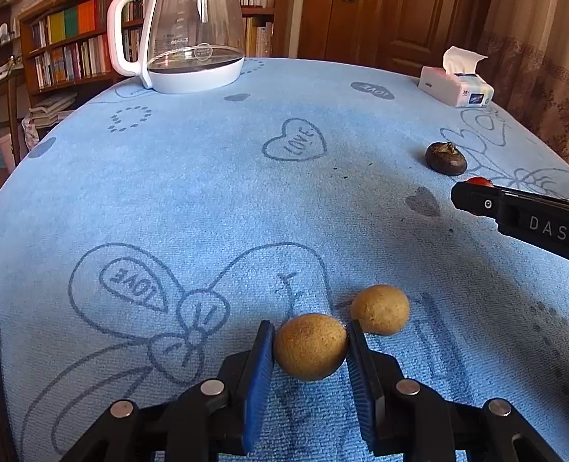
Prompt: Could you estimate how far the blue cloth located at x=214, y=182 is from the camera, in cm? Roughly is fine. Spell it out.
Response: twenty-two centimetres

Prompt: i need the depth for the round brown fruit located at x=311, y=353
Use cm. Roughly is fine. Spell it out.
Response: ten centimetres

Prompt: Point x=290, y=252 — depth, in cm? Roughly is fine. Spell it out.
Response: eighteen centimetres

Prompt: Give the 3D distance separating the round brown fruit located at x=311, y=353 and point x=148, y=158. Use cm. Roughly is fine. Spell it out.
Response: twenty-two centimetres

Prompt: depth from camera for point x=185, y=211
Use cm. Roughly is fine. Spell it out.
Response: twenty centimetres

Prompt: For this photo, is point x=148, y=158 or point x=413, y=0 closer to the camera?
Response: point x=148, y=158

